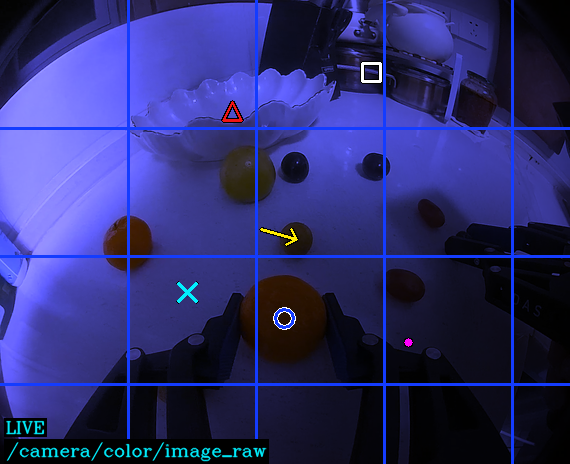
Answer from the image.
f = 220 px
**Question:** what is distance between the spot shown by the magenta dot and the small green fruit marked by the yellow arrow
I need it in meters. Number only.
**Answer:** 0.097

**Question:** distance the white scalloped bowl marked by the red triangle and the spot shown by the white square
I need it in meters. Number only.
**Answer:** 0.315

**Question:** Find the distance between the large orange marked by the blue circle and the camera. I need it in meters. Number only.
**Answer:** 0.091

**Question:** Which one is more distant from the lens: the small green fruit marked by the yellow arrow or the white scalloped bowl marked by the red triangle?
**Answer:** white scalloped bowl

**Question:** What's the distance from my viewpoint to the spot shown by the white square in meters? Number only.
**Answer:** 0.343

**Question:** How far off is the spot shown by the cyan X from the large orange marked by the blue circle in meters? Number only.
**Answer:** 0.083

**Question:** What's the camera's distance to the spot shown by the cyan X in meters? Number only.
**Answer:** 0.140

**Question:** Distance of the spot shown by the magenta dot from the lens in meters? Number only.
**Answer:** 0.107

